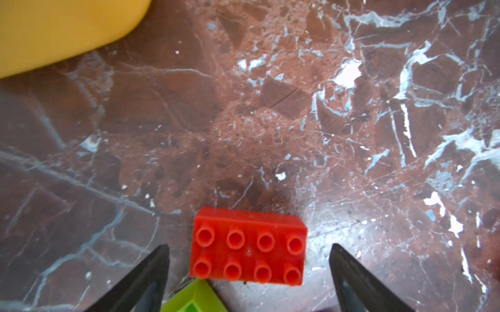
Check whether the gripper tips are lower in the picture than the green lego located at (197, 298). No
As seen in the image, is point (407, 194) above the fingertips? Yes
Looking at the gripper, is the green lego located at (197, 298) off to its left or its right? Left
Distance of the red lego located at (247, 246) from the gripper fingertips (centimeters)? ~0.5cm
